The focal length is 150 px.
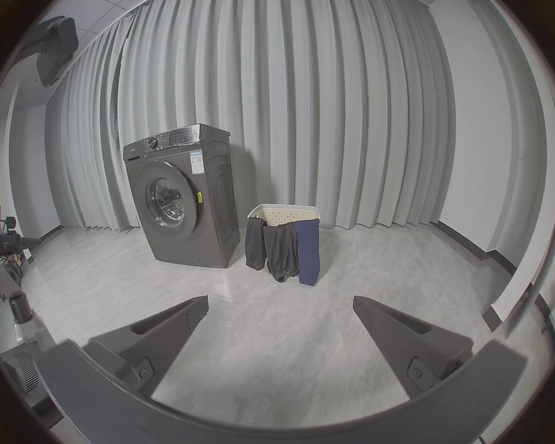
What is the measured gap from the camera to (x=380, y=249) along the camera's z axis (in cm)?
108.3

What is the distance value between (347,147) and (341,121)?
21.8 centimetres

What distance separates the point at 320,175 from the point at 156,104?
1.657 m

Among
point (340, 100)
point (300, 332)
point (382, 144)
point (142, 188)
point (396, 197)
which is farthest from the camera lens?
point (396, 197)

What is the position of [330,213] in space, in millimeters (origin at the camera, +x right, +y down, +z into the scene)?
(470, -79, 1337)

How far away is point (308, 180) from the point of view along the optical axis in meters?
1.202

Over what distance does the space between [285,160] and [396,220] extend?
1.298 m

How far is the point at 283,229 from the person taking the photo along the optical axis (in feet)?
2.464

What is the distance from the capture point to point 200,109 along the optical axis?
1.006 m

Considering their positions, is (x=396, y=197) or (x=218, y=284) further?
(x=396, y=197)

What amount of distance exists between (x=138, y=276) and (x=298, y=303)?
1080 mm

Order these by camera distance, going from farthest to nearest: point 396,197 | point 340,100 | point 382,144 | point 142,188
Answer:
point 396,197 → point 382,144 → point 340,100 → point 142,188

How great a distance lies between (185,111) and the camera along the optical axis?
0.986 metres

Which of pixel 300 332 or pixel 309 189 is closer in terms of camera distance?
pixel 300 332

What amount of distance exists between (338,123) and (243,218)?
1124mm

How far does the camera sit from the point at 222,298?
2.435 feet

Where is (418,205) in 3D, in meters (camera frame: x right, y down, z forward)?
(1.499, -0.176, 1.284)

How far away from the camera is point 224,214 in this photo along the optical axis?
3.039ft

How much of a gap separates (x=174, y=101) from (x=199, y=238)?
1.251 meters

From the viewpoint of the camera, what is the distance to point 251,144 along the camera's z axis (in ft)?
3.683

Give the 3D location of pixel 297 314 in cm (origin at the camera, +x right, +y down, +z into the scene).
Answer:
(9.5, 43.2, 65.5)

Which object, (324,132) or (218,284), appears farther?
(324,132)

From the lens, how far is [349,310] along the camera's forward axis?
25.59 inches
